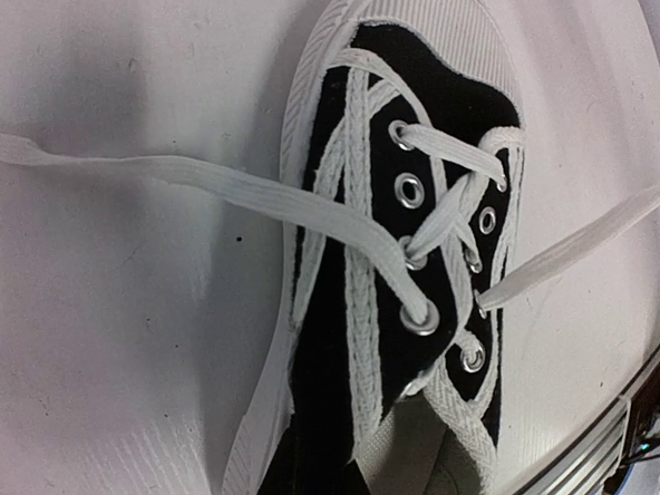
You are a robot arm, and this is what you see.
Between the spot at 599,142 and the shoe @ 416,209, what's closest to the camera?
a: the shoe @ 416,209
b: the spot at 599,142
a

Estimate how far from the lens the spot at 300,377 is.
a: 34 mm
b: 71 mm
b

What is the Euclidean distance between the spot at 599,142 and the shoe @ 416,209?
a: 162 mm
b: 102 mm
c: 256 mm
d: 64 mm
c

Roughly how far is the spot at 300,377 from the spot at 76,105 in the actual scene?
a: 178 mm
b: 276 mm
c: 425 mm
d: 116 mm
d

Straight-line distance, the spot at 407,226 to the spot at 599,112?
a: 276 mm
b: 411 mm
c: 185 mm
a

